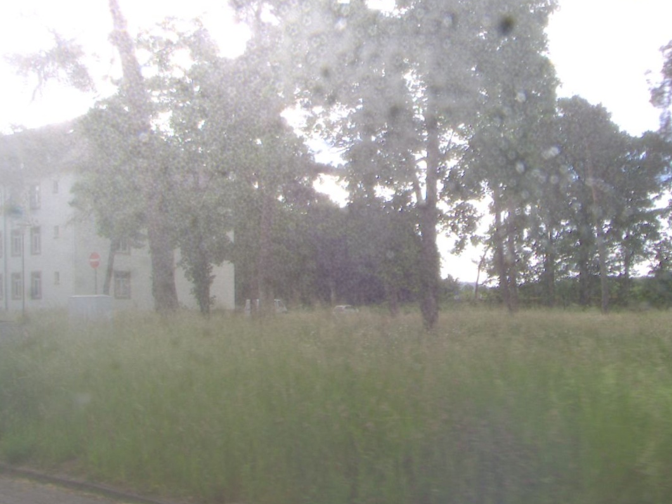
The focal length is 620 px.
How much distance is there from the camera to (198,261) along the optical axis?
2828 centimetres

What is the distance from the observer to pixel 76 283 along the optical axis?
5039 centimetres

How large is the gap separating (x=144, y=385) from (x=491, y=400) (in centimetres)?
338

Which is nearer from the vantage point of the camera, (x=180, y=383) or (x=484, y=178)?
(x=180, y=383)

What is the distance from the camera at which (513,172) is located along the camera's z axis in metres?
21.3

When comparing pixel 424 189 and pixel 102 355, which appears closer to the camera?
pixel 102 355

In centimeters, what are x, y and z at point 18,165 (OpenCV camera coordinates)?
(-768, -199, 1626)

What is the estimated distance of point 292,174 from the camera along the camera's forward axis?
2095cm

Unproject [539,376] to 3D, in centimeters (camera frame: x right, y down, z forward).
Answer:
(139, 82, 410)

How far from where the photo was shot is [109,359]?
614cm

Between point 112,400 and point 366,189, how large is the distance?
57.5ft

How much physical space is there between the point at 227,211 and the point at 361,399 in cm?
2328

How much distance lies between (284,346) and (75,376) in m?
2.86

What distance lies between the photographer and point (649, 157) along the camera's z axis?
738 cm

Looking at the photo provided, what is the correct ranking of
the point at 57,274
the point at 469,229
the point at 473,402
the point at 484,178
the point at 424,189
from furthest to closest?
the point at 57,274 > the point at 424,189 > the point at 469,229 > the point at 484,178 > the point at 473,402

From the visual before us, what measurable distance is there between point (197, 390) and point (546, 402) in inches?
109

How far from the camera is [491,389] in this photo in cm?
463

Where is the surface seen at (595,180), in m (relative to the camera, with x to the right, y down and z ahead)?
(19.15, -5.10, 44.80)

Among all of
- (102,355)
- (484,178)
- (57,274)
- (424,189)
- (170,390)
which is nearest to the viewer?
(170,390)

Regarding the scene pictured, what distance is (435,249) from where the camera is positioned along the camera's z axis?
2027 centimetres

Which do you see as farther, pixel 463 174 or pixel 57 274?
pixel 57 274

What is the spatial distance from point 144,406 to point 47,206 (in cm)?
5257

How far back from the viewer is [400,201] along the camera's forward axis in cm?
1983
